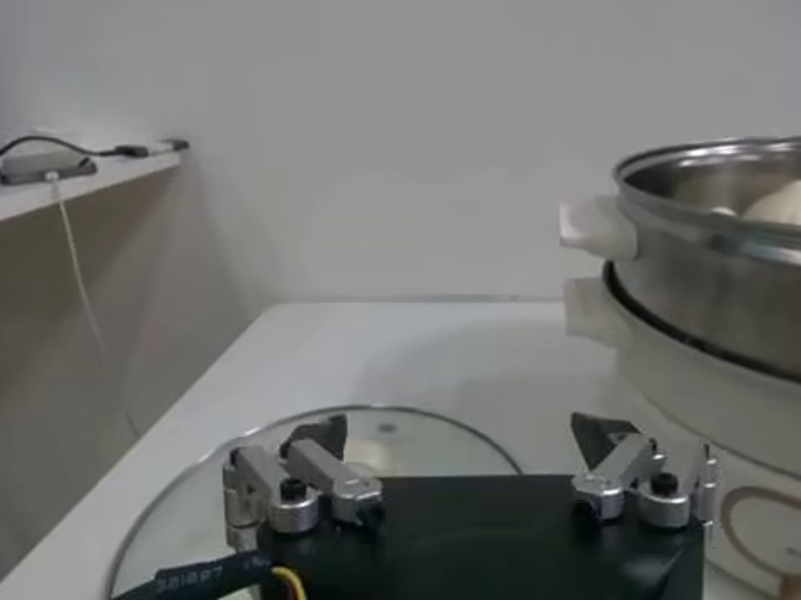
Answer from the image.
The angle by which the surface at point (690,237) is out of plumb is 5°.
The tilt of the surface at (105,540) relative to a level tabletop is 0°.
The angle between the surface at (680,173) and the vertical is 23°.
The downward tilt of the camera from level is 24°.
